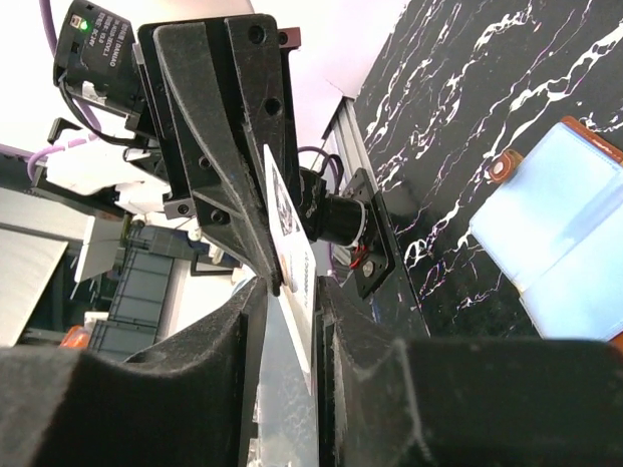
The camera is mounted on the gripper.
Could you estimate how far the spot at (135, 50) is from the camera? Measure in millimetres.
Roughly 179 mm from the viewpoint.
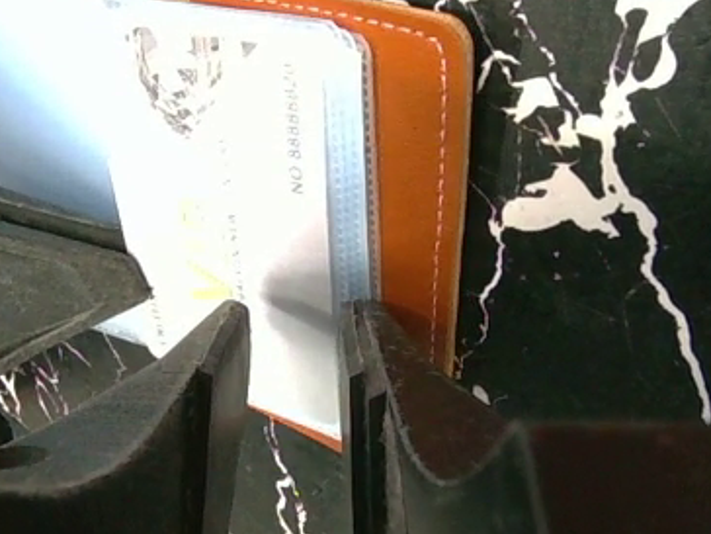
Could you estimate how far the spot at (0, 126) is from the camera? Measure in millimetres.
Roughly 188 mm from the viewpoint.
